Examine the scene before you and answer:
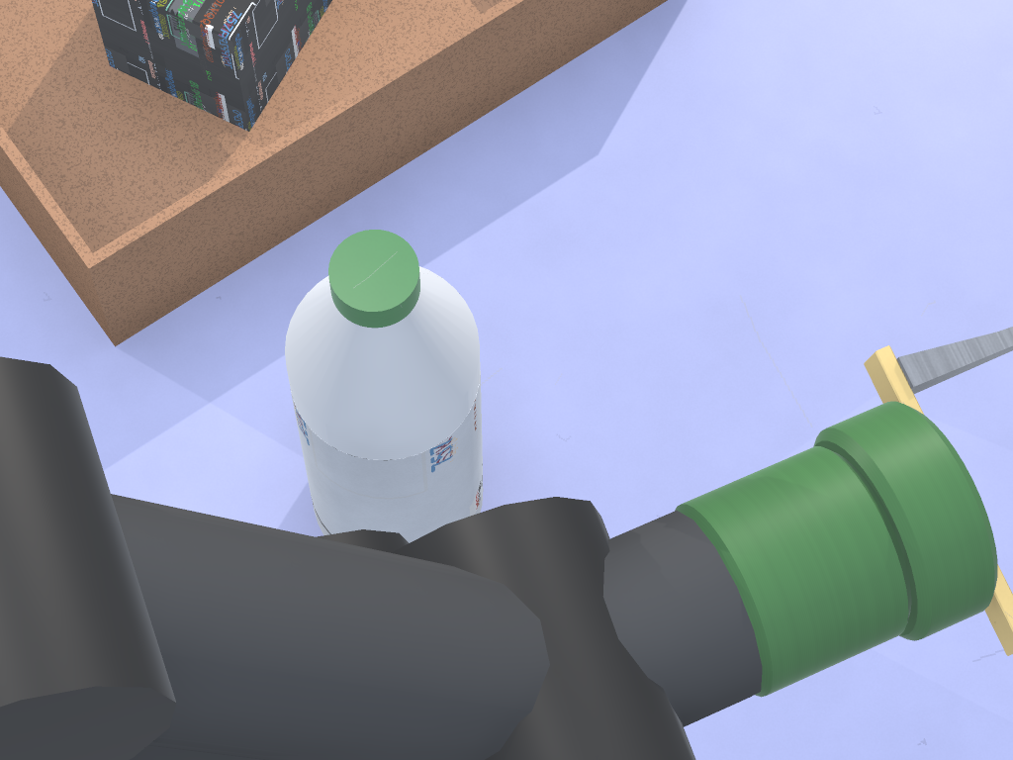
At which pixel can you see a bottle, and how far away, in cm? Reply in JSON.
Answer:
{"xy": [387, 392], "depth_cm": 91.4}

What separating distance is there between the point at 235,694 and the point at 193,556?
42 millimetres

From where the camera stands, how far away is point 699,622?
86.0 cm

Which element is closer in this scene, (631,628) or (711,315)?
(631,628)

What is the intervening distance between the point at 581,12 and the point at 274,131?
139 millimetres

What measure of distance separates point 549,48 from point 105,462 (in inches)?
10.01

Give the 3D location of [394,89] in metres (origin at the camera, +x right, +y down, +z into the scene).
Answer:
(-0.045, -0.116, 1.070)

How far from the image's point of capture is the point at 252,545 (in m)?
0.760

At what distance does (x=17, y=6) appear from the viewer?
116.0 cm

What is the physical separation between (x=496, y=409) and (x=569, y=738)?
0.921 ft

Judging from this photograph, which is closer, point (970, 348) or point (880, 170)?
point (970, 348)

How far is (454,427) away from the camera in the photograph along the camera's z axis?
94.8cm

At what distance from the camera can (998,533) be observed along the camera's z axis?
3.507 feet

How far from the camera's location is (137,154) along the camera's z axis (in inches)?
44.56

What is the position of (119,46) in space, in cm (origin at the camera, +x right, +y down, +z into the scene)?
(-16.2, -14.0, 112.4)

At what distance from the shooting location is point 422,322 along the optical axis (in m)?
0.906

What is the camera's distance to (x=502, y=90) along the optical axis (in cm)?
113.4

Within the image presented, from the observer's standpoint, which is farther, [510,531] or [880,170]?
[880,170]
